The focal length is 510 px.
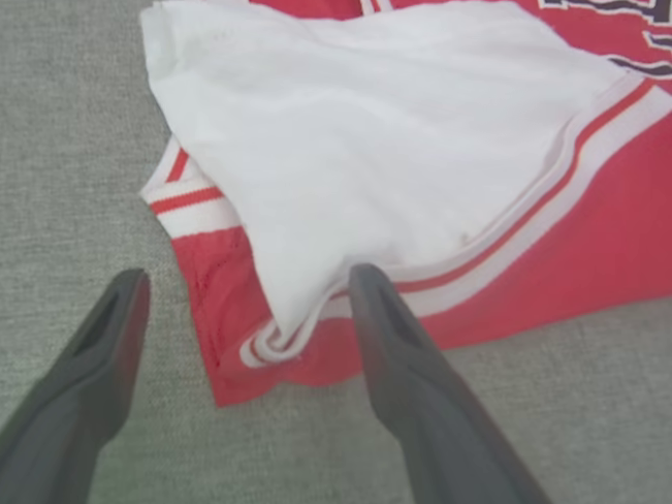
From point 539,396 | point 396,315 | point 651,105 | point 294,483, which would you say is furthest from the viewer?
point 651,105

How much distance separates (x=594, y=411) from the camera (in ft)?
0.50

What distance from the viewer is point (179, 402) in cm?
12.8

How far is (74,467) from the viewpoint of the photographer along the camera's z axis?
68 mm

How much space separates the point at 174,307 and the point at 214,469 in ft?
0.14

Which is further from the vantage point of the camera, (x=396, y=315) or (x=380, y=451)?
(x=380, y=451)

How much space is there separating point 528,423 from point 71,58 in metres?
0.18

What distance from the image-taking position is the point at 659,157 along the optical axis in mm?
175

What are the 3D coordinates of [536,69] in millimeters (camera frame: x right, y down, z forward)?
(65, -60, 172)

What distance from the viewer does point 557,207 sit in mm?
157

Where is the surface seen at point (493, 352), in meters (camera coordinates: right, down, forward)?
(0.045, 0.029, 0.152)

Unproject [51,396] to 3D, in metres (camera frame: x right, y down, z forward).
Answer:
(-0.042, 0.021, 0.070)

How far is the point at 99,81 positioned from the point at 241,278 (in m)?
0.09

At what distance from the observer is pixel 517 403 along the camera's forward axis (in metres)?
0.15

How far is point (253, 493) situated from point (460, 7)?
0.17 meters

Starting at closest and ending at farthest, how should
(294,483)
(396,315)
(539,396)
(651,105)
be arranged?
(396,315) → (294,483) → (539,396) → (651,105)

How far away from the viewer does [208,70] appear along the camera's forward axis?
6.14 inches

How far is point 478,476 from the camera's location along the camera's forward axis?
0.216 feet

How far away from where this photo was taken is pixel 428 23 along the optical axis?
0.574 feet

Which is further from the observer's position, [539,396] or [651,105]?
[651,105]

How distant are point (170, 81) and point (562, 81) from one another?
0.415ft

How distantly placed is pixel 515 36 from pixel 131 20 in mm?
132
